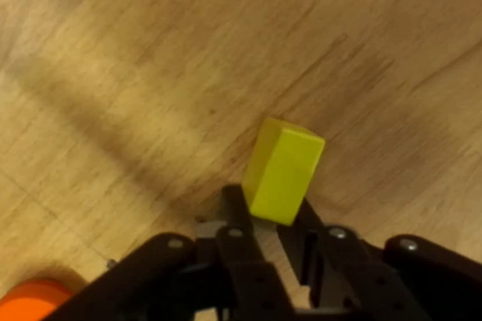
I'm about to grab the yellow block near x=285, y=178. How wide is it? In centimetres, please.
2.4cm.
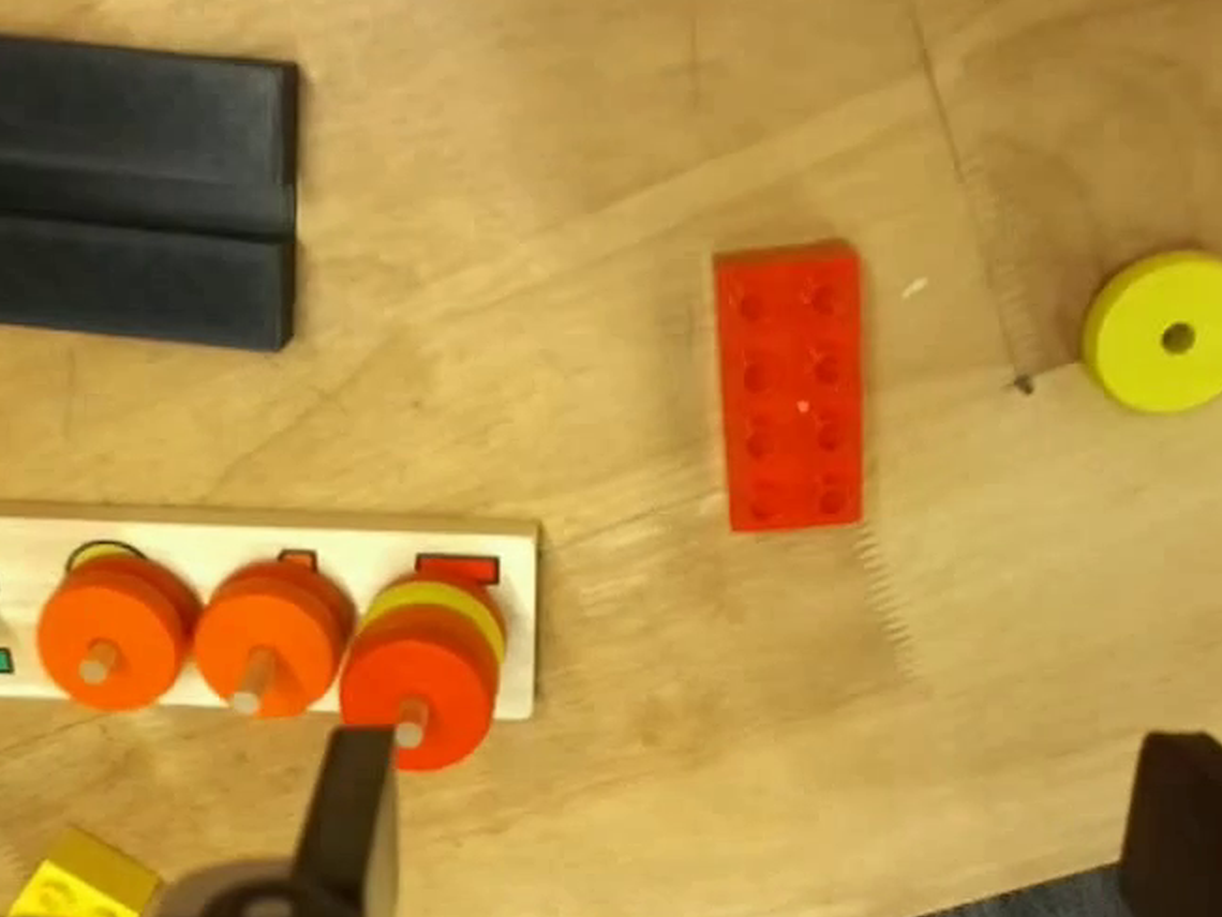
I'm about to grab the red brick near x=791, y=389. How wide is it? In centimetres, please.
3.2cm.
